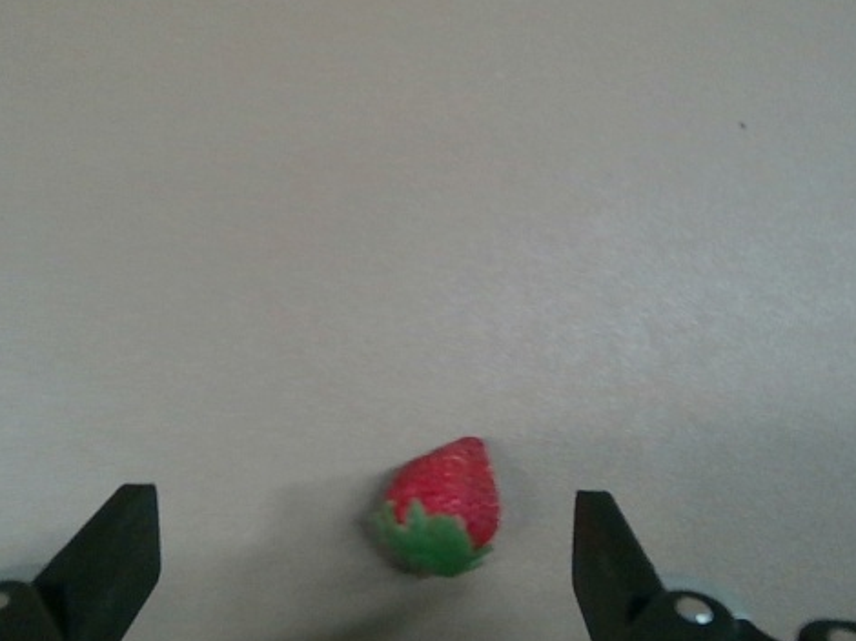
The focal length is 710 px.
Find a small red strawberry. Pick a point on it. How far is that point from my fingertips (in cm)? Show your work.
Where the fingertips would meet: at (367, 531), depth ≈ 16.4 cm
Small red strawberry: at (436, 521), depth ≈ 16.7 cm
Forward = object depth - fingertip depth = 16.7 - 16.4 = 0.3 cm
Right of the fingertips ≈ 1.6 cm
Down from the fingertips ≈ -0.1 cm
Total distance = sqrt(forward^2 + right^2 + down^2) = sqrt(0.3^2 + 1.6^2 + (-0.1)^2) = 1.6 cm
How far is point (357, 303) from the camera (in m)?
0.208
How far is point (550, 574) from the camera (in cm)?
19.3
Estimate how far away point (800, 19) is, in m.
0.251
